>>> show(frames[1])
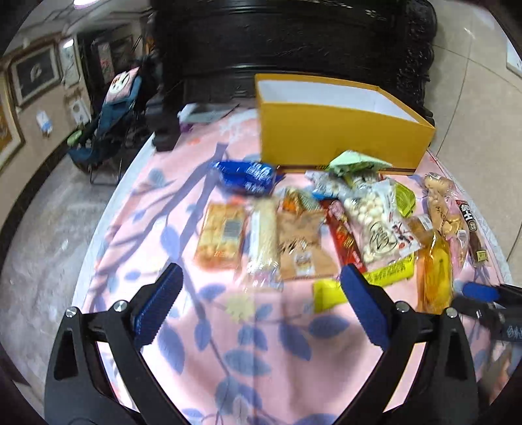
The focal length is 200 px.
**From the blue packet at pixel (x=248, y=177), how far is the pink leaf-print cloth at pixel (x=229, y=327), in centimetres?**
17.0 cm

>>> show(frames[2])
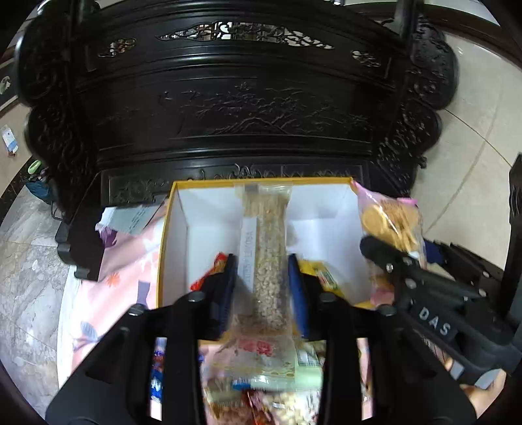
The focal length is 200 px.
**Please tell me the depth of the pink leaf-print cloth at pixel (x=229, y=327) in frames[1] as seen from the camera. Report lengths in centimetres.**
17.2 cm

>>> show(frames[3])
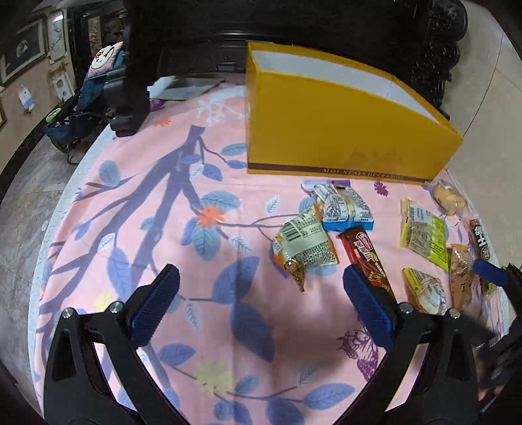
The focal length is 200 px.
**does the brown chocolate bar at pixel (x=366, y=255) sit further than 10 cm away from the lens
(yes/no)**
yes

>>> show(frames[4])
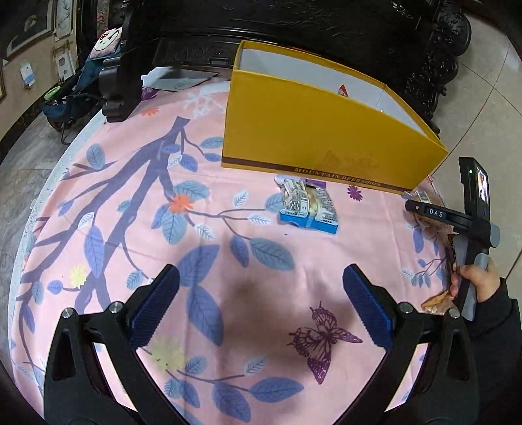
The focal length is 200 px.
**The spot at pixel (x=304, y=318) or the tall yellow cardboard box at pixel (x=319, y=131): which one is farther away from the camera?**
the tall yellow cardboard box at pixel (x=319, y=131)

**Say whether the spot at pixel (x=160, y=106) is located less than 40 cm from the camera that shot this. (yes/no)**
yes

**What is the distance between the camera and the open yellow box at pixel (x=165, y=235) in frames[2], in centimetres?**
23.3 cm

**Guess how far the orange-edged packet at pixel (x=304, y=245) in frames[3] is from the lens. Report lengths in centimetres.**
15.4 cm

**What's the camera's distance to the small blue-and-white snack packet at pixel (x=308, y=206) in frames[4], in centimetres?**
20.1 cm

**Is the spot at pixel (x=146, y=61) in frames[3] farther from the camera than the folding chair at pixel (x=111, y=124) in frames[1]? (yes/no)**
no

